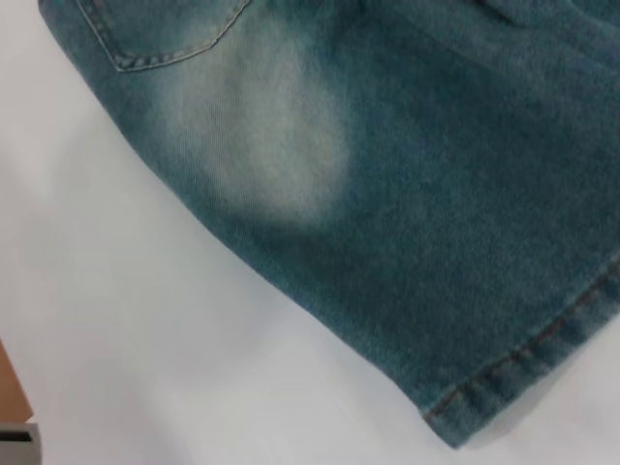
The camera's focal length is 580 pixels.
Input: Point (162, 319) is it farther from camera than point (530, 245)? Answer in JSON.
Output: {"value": true}
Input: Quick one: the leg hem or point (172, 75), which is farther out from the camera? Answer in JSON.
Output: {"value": "point (172, 75)"}
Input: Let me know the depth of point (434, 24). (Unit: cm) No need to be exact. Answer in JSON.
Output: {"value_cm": 28}
